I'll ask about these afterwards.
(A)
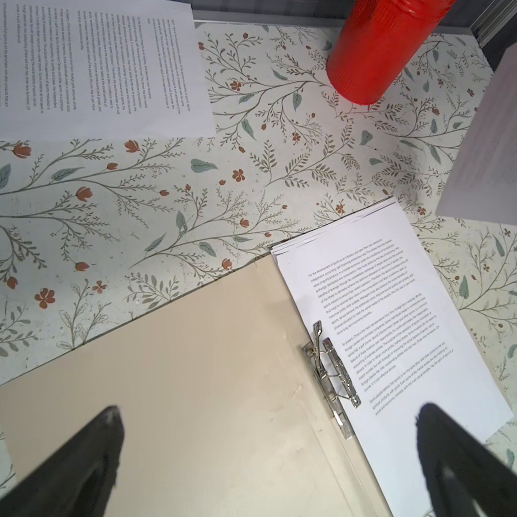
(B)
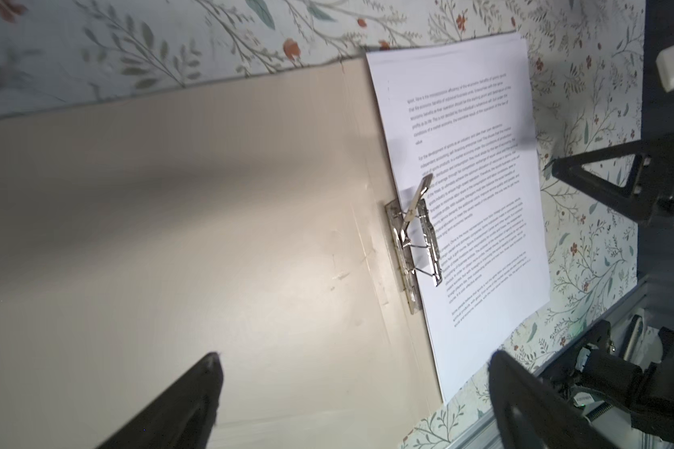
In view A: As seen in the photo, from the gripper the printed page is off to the left.
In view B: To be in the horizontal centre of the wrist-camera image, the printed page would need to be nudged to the left.
